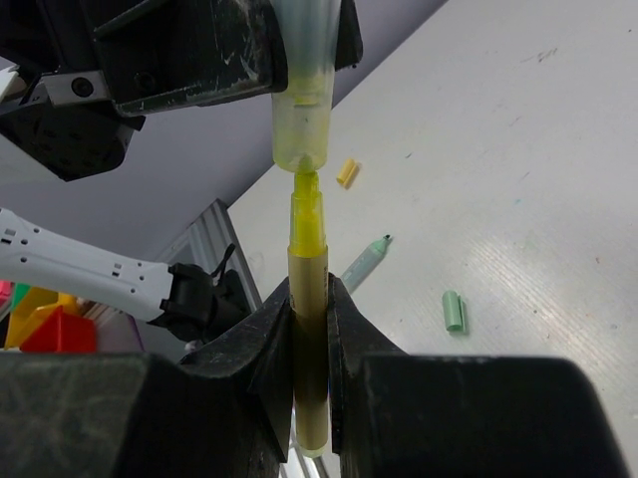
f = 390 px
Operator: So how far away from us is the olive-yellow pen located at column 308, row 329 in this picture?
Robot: about 115mm
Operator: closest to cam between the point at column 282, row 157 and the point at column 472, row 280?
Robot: the point at column 282, row 157
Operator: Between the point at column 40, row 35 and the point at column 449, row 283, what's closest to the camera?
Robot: the point at column 40, row 35
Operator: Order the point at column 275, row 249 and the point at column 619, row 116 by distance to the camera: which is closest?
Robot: the point at column 619, row 116
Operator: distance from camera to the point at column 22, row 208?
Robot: about 652mm
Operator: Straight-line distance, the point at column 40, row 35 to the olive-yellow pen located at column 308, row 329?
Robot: about 213mm
